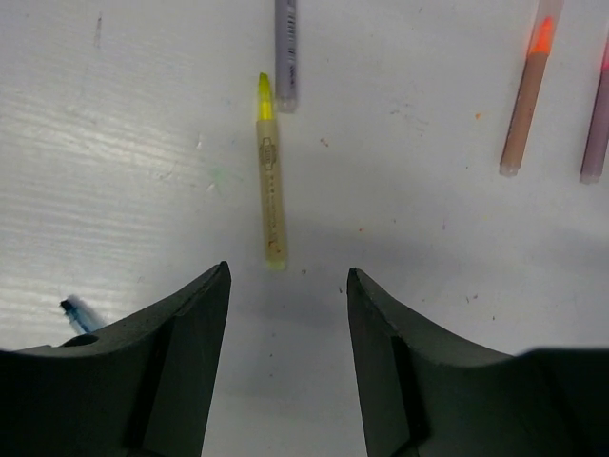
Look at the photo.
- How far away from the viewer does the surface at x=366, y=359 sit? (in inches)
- About 4.2 inches from the camera.
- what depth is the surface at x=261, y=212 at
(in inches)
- 8.2 inches from the camera.
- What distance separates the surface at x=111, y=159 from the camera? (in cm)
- 18.7 centimeters or so.
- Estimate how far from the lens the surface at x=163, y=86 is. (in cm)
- About 19.0 centimeters.
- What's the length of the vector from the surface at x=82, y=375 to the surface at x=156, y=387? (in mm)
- Somewhere around 28 millimeters.
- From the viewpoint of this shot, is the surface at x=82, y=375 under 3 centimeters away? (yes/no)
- no
